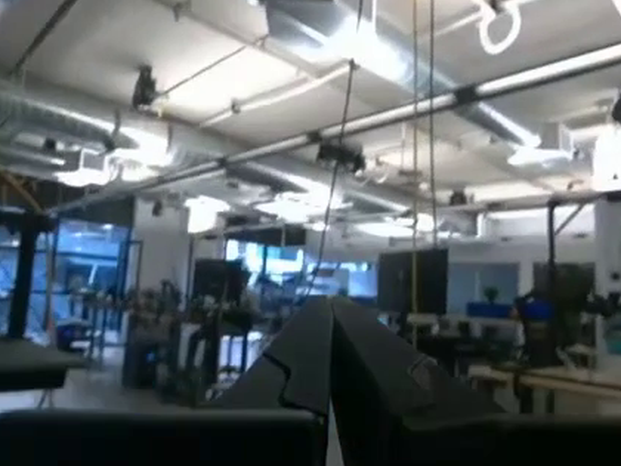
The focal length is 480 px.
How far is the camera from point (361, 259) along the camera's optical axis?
4.828 meters

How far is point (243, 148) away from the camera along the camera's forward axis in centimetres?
490.7

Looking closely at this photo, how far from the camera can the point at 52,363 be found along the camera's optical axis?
1050mm

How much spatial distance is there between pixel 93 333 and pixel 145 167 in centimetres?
174.4

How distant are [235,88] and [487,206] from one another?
2.577 m

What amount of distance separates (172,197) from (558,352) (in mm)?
3739

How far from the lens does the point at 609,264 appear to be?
3.222m

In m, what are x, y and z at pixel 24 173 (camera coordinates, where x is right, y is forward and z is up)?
(-2.798, 4.541, 0.578)

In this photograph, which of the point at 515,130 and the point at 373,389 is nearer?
the point at 373,389

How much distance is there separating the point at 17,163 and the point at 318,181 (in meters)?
2.974

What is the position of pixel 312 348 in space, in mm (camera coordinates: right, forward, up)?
(0, 77, -19)

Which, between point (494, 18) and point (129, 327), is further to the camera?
point (129, 327)

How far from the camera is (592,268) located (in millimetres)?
3297

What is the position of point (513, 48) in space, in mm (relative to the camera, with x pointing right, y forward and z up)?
(1394, 3325, 1271)

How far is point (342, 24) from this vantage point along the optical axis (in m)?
2.762

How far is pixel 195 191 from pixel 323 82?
1.927m

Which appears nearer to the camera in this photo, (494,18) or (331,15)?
(331,15)

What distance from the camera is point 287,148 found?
469.6 centimetres

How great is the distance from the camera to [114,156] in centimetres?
473.7

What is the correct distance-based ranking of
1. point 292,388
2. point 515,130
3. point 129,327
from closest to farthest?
point 292,388
point 515,130
point 129,327

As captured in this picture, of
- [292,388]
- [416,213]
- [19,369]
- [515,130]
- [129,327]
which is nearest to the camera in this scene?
[292,388]

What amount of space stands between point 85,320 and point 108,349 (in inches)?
14.72

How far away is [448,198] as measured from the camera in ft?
15.914
